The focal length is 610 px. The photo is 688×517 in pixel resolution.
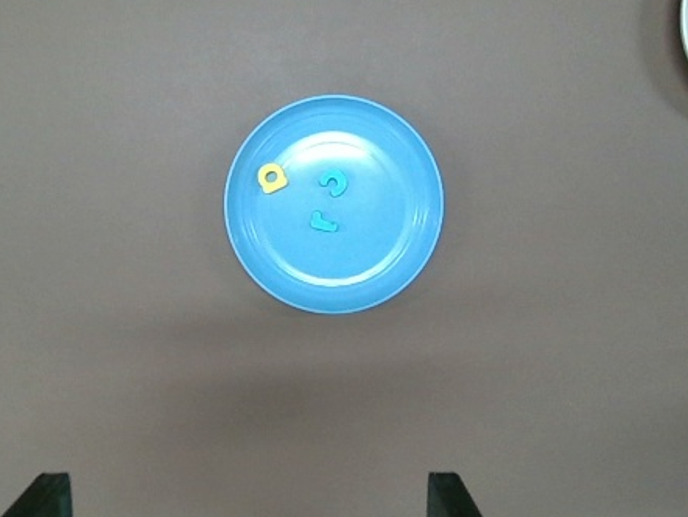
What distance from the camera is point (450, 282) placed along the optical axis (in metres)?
0.587

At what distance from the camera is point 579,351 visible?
606 mm

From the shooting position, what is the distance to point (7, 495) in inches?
22.93

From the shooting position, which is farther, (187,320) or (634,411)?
(634,411)

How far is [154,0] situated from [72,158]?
0.536ft

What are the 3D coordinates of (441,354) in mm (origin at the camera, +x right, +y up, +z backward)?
(93, -93, -596)

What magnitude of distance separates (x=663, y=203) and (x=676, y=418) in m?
0.213

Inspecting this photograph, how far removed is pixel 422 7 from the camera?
551 millimetres

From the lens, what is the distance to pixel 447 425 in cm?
60.5

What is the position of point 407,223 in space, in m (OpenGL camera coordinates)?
(0.057, 0.033, -0.568)

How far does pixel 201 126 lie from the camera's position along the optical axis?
0.551 m

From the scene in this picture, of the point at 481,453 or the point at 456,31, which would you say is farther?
the point at 481,453

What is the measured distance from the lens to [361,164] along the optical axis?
0.559 meters

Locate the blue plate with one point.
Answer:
[386, 251]

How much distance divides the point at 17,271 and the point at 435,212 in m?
0.399

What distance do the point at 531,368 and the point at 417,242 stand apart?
17.2 centimetres

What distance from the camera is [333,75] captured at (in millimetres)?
554

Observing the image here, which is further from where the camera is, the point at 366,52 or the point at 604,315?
the point at 604,315
